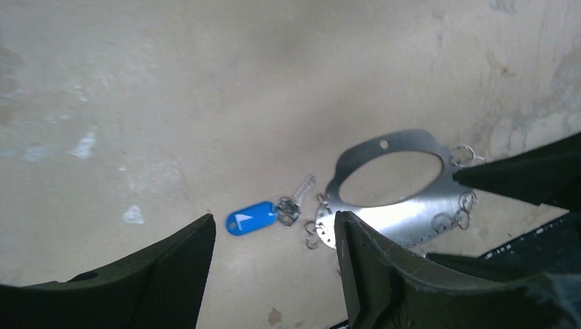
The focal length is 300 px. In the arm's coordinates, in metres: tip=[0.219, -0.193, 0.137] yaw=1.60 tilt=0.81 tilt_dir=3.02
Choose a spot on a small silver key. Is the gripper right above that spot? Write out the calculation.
Small silver key: at (289, 205)
Where the gripper would land: (263, 187)
Error right in the image ≈ 0.024 m
Error up in the image ≈ -0.017 m
Image right, in the arm's axes = (cos(yaw), sin(yaw)) = (cos(1.60), sin(1.60)) = (-0.029, 1.000)
Image up, in the arm's axes = (-sin(yaw), cos(yaw)) = (-1.000, -0.029)
Move = error right · image right + error up · image up = 0.024 · (-0.029, 1.000) + (-0.017) · (-1.000, -0.029) = (0.016, 0.024) m
Target = tip + move = (0.219, -0.193) + (0.016, 0.024) = (0.235, -0.169) m
Distance to move = √(0.016² + 0.024²) = 0.029 m
Lined up (within 0.02 m)? 0.029 ≥ 0.02, so no
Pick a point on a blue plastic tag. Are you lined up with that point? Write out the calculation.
Blue plastic tag: at (257, 216)
Where the gripper would land: (263, 187)
Error right in the image ≈ -0.007 m
Error up in the image ≈ -0.025 m
Image right, in the arm's axes = (cos(yaw), sin(yaw)) = (cos(1.60), sin(1.60)) = (-0.029, 1.000)
Image up, in the arm's axes = (-sin(yaw), cos(yaw)) = (-1.000, -0.029)
Move = error right · image right + error up · image up = -0.007 · (-0.029, 1.000) + (-0.025) · (-1.000, -0.029) = (0.025, -0.006) m
Target = tip + move = (0.219, -0.193) + (0.025, -0.006) = (0.244, -0.199) m
Distance to move = √(0.025² + (-0.006)²) = 0.026 m
Lined up (within 0.02 m)? 0.026 ≥ 0.02, so no
